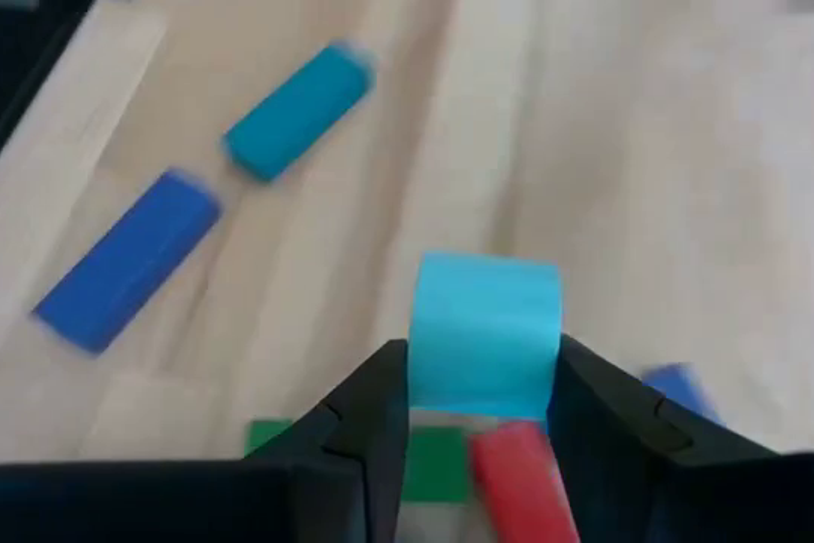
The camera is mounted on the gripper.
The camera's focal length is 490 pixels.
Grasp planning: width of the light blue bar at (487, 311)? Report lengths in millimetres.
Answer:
29 mm.
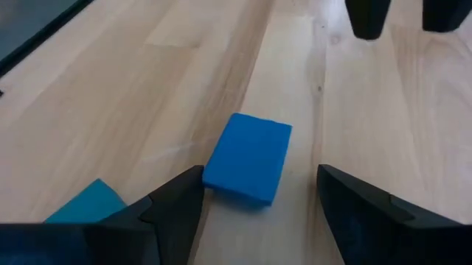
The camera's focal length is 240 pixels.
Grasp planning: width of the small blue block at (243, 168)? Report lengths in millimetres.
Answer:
29 mm.
